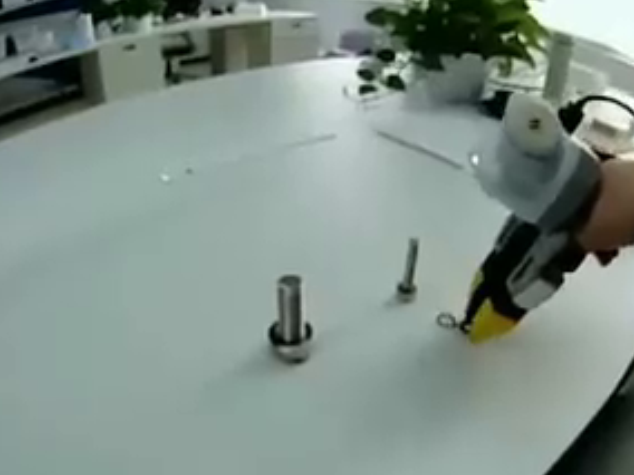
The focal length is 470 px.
Q: I need to know which is nearer the camera, the thick stud at pixel (286,315) or the spot at (204,230).
a: the thick stud at pixel (286,315)
b: the spot at (204,230)
A: a
Q: Tell which is farther away: the thin stud at pixel (407,277) or the spot at (146,391).
a: the thin stud at pixel (407,277)
b: the spot at (146,391)
A: a
Q: Which of the potted plant at pixel (454,21) and the spot at (632,208) is the camera farther from?
a: the spot at (632,208)
b: the potted plant at pixel (454,21)
A: b
Q: How far off is the spot at (217,331) from whoever took this picture?
a: 38.8cm
b: 20.2cm
A: a
